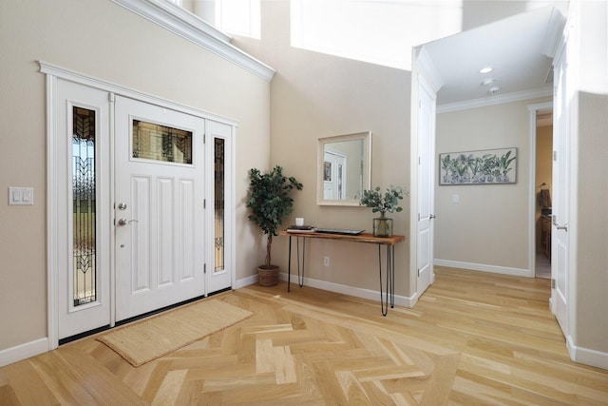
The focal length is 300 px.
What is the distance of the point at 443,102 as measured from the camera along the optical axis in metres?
4.55

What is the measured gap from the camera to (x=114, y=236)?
98.0 inches

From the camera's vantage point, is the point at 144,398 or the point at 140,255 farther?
the point at 140,255

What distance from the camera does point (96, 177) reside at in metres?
2.38

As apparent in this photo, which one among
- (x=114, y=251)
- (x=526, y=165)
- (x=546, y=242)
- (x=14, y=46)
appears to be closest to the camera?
(x=14, y=46)

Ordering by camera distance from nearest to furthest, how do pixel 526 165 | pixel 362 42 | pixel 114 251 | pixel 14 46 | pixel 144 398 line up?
pixel 144 398
pixel 14 46
pixel 114 251
pixel 362 42
pixel 526 165

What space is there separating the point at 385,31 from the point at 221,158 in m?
2.21

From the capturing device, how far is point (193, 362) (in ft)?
6.52

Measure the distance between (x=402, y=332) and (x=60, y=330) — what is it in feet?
8.61

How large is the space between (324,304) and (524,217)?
10.4 ft

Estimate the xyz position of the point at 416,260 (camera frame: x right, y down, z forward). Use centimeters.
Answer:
(119, 60, 312)

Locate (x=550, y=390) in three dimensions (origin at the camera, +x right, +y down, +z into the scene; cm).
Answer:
(143, 108, 171)

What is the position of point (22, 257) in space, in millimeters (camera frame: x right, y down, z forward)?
(-1921, 369, 2012)

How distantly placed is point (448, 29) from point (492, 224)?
9.59 ft

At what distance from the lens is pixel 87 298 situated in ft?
7.70

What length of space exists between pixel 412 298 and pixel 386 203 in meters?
1.02

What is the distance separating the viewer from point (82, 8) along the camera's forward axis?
227 cm

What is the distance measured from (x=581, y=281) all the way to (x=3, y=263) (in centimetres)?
383

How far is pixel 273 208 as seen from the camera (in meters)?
3.57

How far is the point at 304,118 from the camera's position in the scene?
368cm

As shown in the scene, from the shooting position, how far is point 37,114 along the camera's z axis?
2059mm

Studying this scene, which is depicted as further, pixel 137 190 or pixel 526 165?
pixel 526 165

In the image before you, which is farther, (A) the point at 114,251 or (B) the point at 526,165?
(B) the point at 526,165
